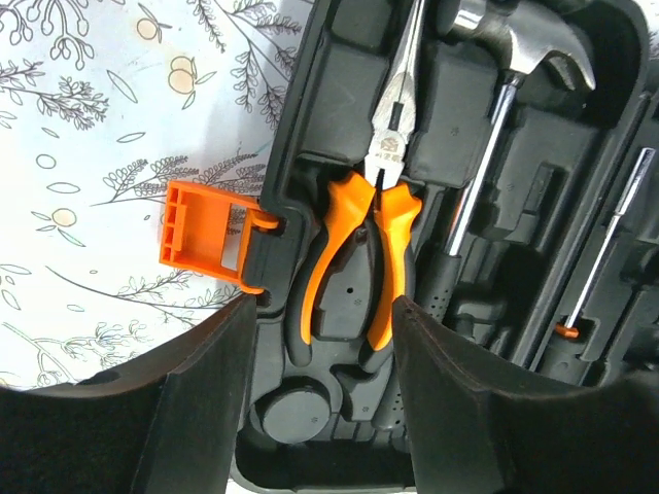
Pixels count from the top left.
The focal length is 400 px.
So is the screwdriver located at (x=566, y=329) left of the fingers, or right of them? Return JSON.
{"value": "right"}
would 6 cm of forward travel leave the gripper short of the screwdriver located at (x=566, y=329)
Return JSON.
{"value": false}
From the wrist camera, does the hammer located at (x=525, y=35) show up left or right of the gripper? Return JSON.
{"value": "right"}
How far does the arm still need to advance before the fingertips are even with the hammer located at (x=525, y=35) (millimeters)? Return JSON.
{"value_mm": 83}
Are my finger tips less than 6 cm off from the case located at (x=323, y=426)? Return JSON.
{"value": false}
